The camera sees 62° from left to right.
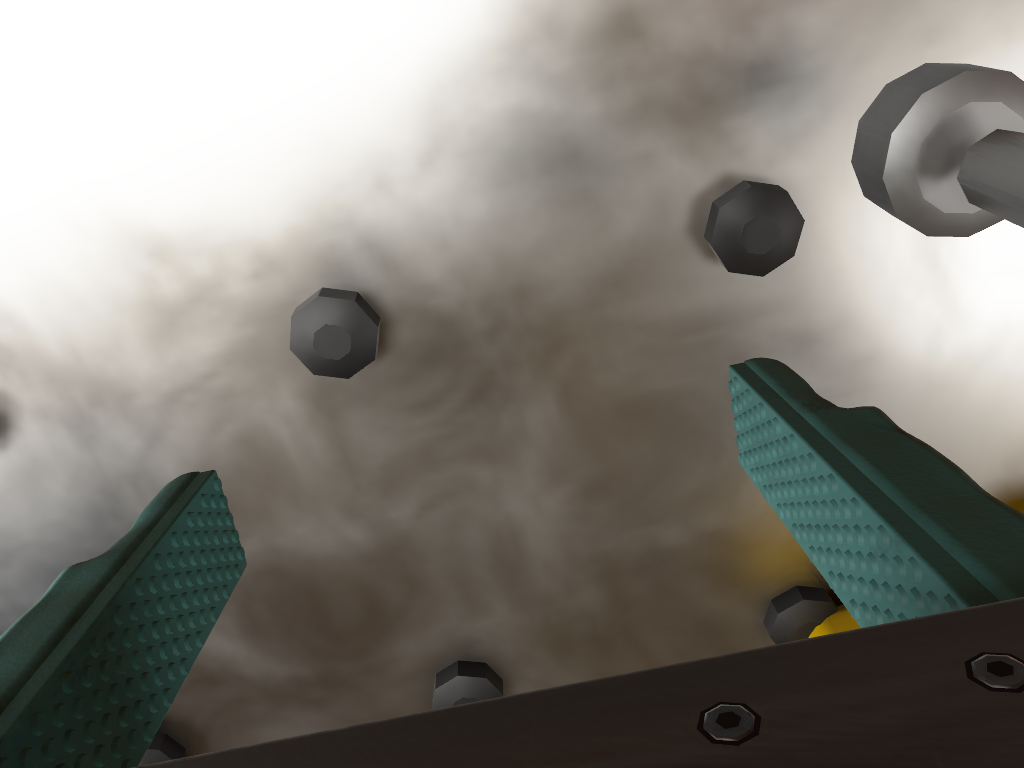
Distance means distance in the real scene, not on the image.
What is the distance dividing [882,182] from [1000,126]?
0.025 m

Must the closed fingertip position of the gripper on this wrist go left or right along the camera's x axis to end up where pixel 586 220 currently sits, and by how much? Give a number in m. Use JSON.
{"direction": "right", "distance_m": 0.029}

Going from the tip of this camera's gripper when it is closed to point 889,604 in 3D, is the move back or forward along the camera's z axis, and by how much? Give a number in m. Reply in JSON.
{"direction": "back", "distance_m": 0.072}

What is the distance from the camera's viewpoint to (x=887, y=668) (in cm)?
6.7

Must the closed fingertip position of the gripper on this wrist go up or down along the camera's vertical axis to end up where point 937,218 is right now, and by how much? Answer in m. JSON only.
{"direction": "up", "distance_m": 0.054}

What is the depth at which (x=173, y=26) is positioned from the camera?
22.7 centimetres

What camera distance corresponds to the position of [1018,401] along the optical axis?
286mm

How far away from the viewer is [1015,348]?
278 mm

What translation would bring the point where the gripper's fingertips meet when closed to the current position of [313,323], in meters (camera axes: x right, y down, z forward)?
(-0.052, -0.036, 0.069)

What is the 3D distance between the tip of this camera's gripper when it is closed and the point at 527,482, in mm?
109

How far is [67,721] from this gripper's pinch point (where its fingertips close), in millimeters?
92

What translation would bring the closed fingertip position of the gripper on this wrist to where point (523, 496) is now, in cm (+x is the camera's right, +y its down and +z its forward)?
(1.1, 2.1, 10.9)

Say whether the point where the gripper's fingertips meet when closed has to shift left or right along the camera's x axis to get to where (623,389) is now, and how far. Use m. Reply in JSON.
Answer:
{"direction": "right", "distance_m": 0.043}

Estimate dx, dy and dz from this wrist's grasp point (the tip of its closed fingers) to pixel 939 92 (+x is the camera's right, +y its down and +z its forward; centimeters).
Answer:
(9.5, -7.8, -0.9)

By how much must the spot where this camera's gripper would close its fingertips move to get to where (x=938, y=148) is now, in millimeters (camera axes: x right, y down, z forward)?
(97, -68, -6)

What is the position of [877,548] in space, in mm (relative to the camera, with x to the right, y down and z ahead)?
(48, 22, 113)

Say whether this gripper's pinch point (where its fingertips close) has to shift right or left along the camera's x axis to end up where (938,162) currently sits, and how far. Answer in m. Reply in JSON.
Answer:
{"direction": "right", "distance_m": 0.097}

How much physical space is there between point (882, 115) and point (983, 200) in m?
0.033

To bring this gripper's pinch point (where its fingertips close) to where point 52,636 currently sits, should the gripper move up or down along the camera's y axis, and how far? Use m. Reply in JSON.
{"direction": "down", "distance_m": 0.018}

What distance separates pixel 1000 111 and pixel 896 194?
25 millimetres
